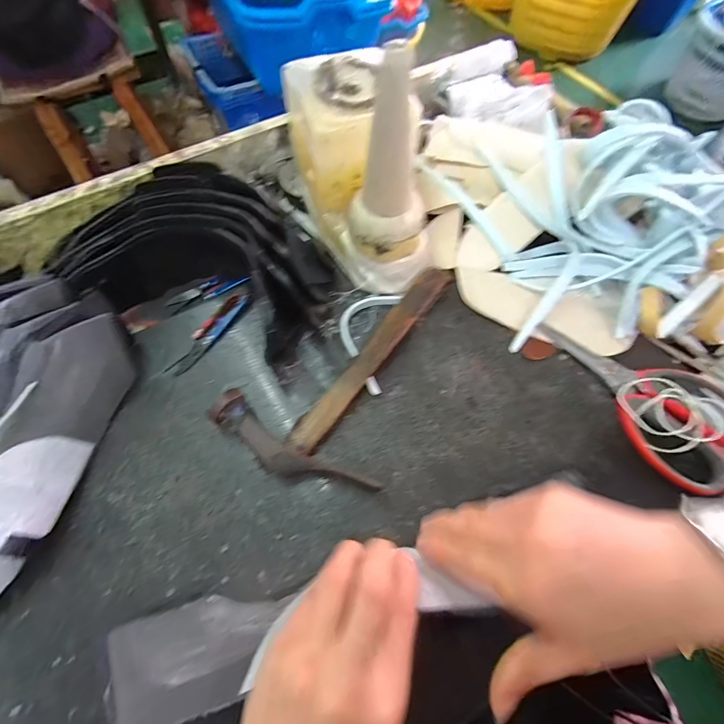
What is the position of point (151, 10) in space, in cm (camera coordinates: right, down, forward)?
(-65.1, -108.6, 111.1)

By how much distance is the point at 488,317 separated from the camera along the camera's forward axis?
35.9cm

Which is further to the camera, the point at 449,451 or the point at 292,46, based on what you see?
the point at 292,46

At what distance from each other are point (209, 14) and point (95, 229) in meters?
1.15

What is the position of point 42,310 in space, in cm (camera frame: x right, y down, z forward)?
(-26.2, -4.3, 29.5)

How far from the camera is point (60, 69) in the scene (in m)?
0.87

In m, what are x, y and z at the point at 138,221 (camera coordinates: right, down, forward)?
(-0.205, -0.129, 0.329)

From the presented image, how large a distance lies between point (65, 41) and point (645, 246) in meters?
1.25

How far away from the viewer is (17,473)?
0.25m

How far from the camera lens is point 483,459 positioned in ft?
1.00

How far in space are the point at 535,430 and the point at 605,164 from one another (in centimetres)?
26.2

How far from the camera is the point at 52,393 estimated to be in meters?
0.28

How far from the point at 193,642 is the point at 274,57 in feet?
3.60

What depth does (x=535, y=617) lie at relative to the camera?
17.6 cm

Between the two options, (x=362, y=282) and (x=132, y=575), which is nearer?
(x=132, y=575)

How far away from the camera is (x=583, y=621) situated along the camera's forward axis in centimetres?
16.9

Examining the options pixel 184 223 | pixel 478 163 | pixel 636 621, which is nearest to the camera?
pixel 636 621

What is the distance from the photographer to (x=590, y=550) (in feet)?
0.58

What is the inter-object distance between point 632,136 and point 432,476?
35.0cm

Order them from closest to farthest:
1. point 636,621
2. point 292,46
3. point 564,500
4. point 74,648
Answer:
point 636,621 → point 564,500 → point 74,648 → point 292,46

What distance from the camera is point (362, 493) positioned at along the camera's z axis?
0.29 meters

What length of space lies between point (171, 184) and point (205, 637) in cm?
37.3

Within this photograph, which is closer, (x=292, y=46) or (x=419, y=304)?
(x=419, y=304)
